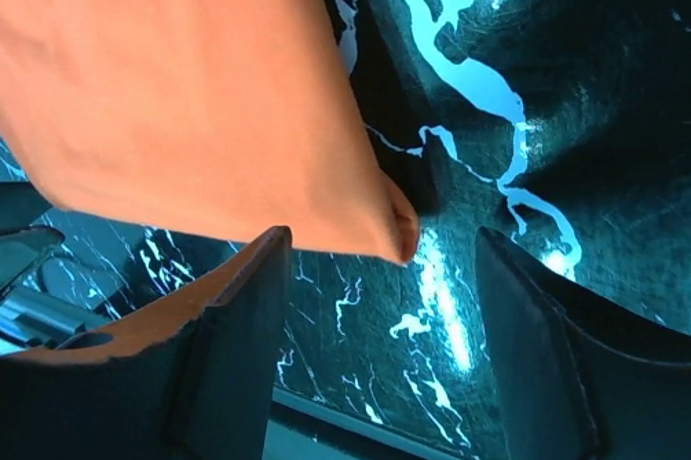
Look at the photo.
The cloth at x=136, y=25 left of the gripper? Yes
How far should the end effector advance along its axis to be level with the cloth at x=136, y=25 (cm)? 6.1
